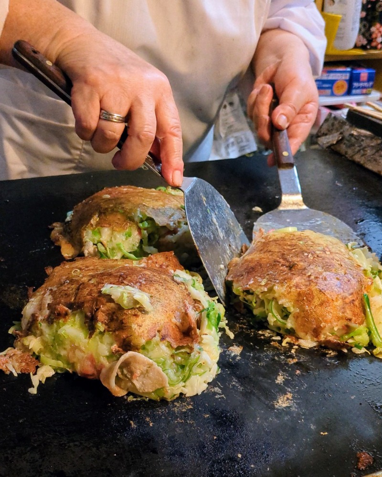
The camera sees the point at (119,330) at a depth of 44 centimeters.
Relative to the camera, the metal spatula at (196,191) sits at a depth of 54 centimeters.
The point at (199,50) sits 68 centimeters from the camera.
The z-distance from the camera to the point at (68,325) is 45 centimeters.
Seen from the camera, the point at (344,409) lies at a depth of 44 centimeters.
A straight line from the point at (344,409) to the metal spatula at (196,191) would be 20 centimeters long.
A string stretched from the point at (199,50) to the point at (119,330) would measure 34 centimeters.
